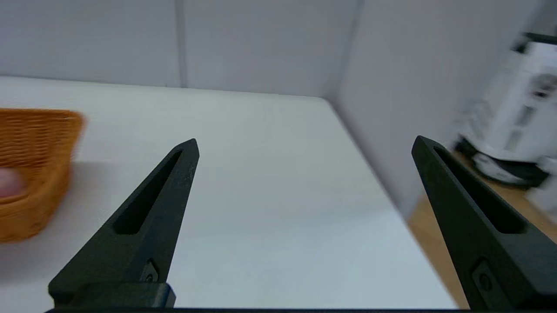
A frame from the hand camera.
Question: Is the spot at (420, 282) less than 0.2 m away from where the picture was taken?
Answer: No

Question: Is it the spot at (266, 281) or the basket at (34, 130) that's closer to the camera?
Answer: The spot at (266, 281)

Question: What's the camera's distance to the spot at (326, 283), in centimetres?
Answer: 37.3 cm

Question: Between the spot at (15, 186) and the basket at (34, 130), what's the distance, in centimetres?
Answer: 9.1 cm

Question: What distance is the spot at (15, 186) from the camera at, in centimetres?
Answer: 40.5 cm

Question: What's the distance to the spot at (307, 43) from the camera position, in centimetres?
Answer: 70.8 cm

